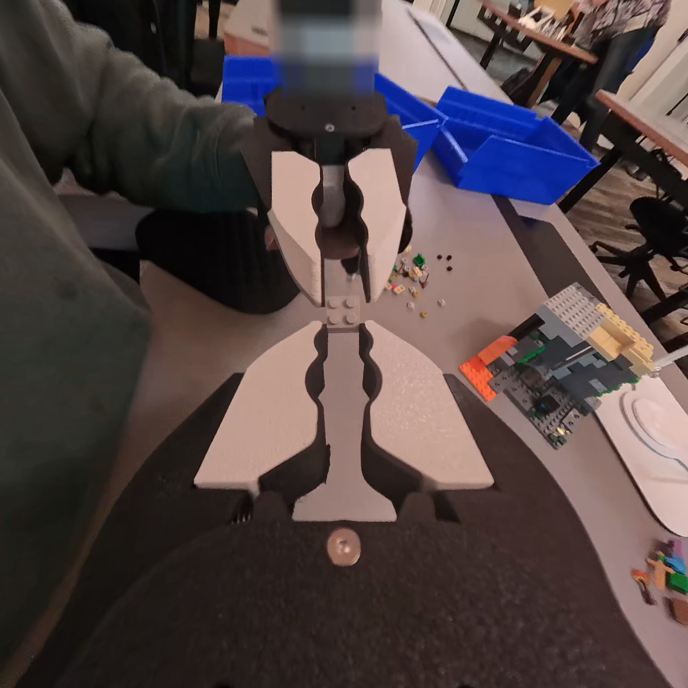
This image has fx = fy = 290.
Which one is less deep in the scene, the surface at [116, 371] or the surface at [435, 457]?

Looks like the surface at [435, 457].

Which one is less deep in the scene, the surface at [392, 358] or the surface at [130, 299]?

Looks like the surface at [392, 358].

Which one is less deep in the scene, the surface at [50, 85] or the surface at [498, 349]?

Looks like the surface at [50, 85].

The surface at [19, 94] is how far from the camera, in millimeters?

Roughly 206 mm.

Quick check: how far is the surface at [130, 299] from the surface at [435, 457], in millimeters?

It's about 287 mm.

